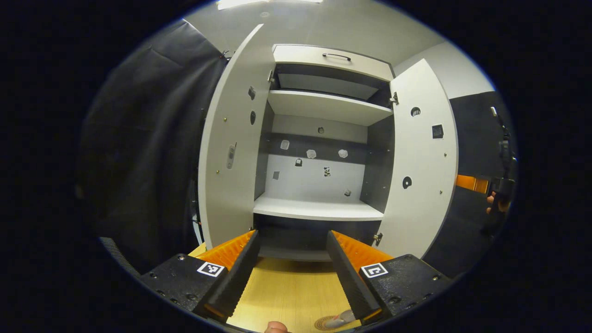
farther object (the surface at 200,193 | the surface at 302,94) = the surface at 302,94
the surface at 325,280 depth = 0.42 m
the surface at 186,140 range from camera = 0.58 m
the surface at 396,178 observed depth = 0.39 m
camera depth of the surface at 292,59 = 0.41 m
the surface at 234,214 distance from lens = 0.28 m
